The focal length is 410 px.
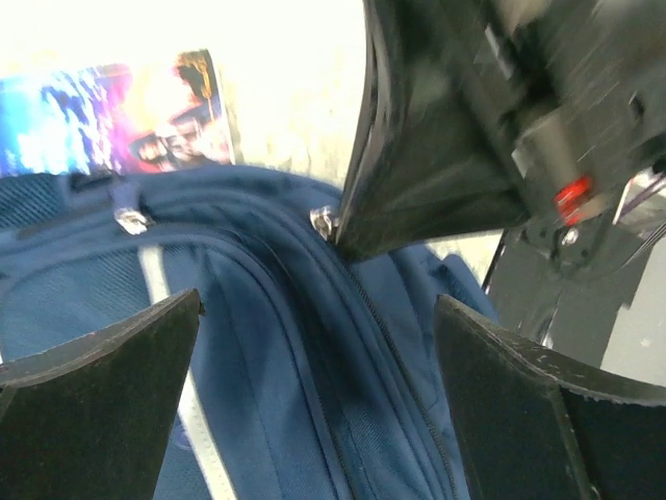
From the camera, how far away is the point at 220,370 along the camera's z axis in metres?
0.173

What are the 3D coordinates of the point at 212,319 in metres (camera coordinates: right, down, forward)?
(-0.051, 0.028, 0.173)

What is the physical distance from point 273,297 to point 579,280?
306 mm

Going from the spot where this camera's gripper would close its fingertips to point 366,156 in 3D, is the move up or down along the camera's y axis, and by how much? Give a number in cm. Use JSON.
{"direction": "up", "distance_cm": 4.9}

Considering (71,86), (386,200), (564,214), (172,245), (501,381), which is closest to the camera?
(501,381)

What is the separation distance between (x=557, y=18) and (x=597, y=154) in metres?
0.041

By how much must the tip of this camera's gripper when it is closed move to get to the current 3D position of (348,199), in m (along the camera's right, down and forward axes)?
(0.012, -0.037, 0.002)

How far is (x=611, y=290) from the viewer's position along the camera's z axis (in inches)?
13.98

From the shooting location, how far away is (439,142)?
12.3cm

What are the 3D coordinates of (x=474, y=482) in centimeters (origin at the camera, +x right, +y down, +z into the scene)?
(3.7, 5.9, 10.4)

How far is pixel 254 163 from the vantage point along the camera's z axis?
1.201ft

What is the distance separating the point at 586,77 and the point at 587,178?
35 mm

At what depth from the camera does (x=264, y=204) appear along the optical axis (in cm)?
18.1

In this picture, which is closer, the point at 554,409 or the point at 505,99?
the point at 554,409

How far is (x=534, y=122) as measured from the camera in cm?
9.7

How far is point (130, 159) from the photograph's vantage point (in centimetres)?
33.7

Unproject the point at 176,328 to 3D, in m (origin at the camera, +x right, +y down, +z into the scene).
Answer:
(-0.048, 0.024, 0.127)

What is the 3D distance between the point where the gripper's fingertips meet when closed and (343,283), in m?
0.023

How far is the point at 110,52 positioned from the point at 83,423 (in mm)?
407

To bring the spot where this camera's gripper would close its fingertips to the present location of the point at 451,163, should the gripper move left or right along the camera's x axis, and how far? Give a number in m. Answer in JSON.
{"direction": "right", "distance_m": 0.044}

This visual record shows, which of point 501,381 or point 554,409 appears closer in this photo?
point 554,409

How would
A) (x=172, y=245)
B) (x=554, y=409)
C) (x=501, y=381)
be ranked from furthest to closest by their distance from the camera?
(x=172, y=245), (x=501, y=381), (x=554, y=409)

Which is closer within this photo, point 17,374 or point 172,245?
point 17,374

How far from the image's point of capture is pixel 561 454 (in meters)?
0.065

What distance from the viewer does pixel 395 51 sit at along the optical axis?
88 mm

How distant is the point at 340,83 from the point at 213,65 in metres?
0.115

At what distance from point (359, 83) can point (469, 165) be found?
0.285 meters
